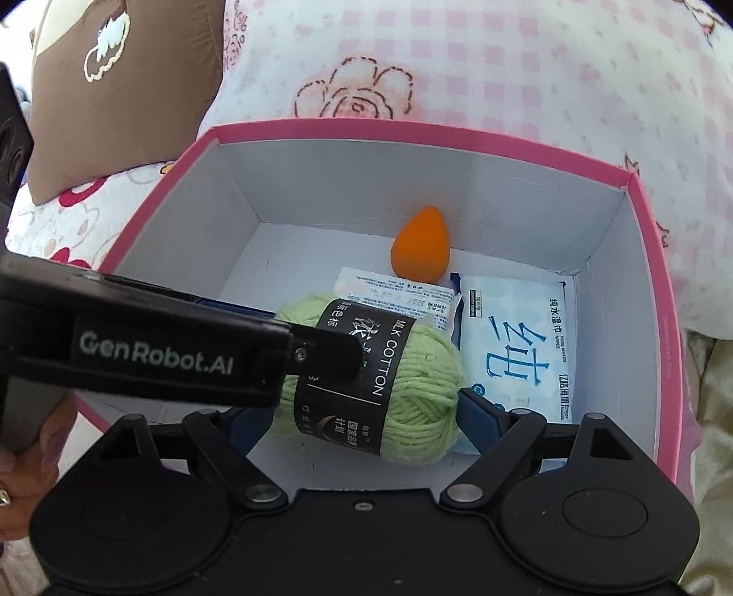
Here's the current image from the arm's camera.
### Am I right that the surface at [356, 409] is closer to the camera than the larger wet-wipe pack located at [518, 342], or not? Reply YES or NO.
YES

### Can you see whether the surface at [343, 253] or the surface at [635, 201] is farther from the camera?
the surface at [343, 253]

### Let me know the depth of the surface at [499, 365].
around 18 cm

